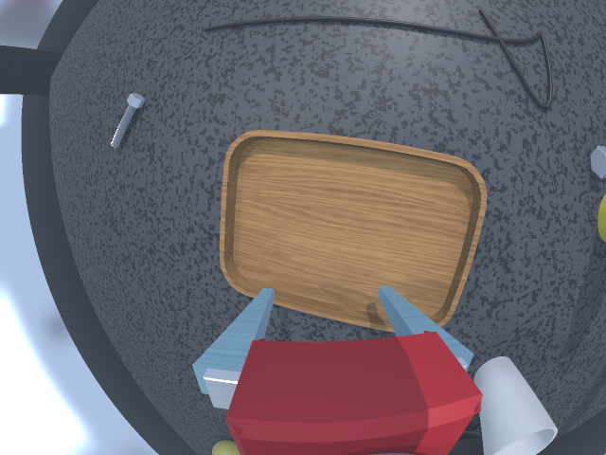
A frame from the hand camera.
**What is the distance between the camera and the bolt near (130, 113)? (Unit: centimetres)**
22.2

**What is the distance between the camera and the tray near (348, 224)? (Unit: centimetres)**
18.7

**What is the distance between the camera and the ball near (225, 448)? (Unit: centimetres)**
29.4

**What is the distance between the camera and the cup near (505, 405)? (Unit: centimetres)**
11.5

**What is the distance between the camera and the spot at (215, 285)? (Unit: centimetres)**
24.3

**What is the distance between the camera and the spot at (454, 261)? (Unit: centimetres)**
16.8

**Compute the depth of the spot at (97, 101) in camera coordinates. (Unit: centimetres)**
25.7

